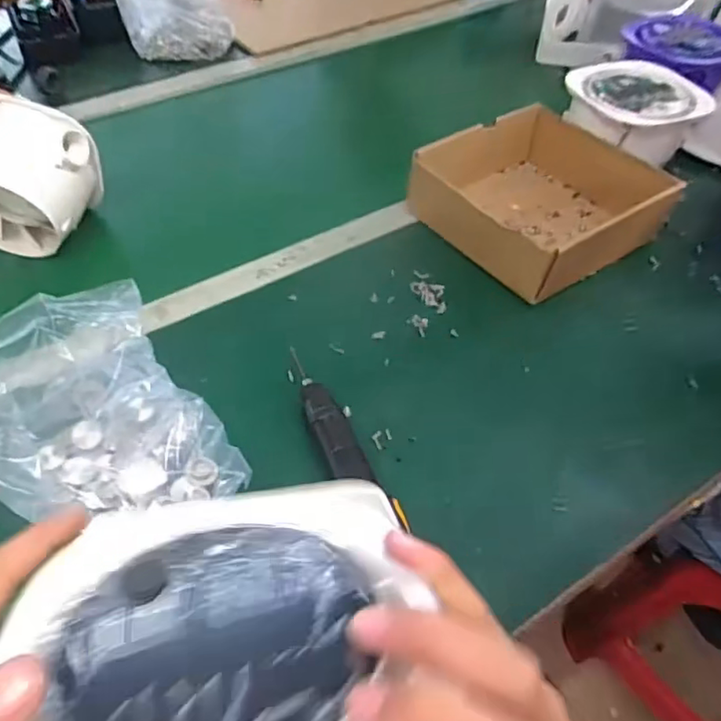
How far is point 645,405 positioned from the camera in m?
0.556

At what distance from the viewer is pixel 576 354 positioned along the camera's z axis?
58.1 centimetres

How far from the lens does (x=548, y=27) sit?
971 mm

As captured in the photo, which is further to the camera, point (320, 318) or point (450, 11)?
point (450, 11)

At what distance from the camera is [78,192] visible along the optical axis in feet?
2.031

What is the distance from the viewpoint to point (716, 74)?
78.4 cm

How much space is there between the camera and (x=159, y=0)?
95.9 cm

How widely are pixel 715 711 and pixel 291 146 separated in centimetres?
124.8

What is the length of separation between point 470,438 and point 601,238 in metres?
0.243

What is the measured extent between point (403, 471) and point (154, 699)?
1.126ft

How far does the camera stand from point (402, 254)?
0.658m

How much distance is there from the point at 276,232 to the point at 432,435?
33.31 inches

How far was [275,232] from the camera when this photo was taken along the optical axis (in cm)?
124.4

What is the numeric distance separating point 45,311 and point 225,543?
24.1cm

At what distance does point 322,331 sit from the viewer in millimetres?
581

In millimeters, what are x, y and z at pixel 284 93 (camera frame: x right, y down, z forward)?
(-133, -450, 1046)

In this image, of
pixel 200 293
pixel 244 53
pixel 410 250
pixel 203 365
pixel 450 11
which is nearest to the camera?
pixel 203 365

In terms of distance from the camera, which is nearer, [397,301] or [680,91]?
[397,301]

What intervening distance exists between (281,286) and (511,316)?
23.1 cm

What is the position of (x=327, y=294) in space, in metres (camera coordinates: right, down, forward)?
(-0.036, -0.066, 0.613)

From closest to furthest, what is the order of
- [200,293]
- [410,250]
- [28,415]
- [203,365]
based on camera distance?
[28,415]
[203,365]
[200,293]
[410,250]

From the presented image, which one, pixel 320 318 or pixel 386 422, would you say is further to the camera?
pixel 320 318

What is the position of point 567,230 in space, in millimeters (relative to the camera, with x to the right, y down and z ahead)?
(223, -139, 693)
